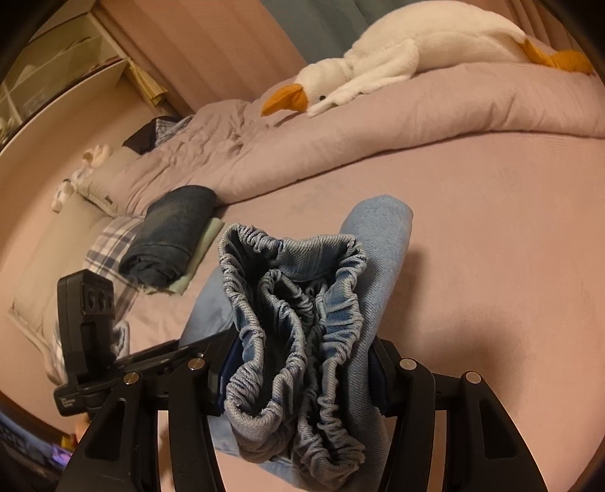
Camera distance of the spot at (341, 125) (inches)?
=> 11.5 in
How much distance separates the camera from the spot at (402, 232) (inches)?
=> 4.5 in
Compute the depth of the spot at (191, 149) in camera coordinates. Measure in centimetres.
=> 67.9 cm
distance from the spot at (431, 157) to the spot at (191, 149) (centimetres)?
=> 75.2 cm
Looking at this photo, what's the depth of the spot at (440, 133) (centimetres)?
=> 23.1 cm
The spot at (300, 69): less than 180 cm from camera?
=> Yes
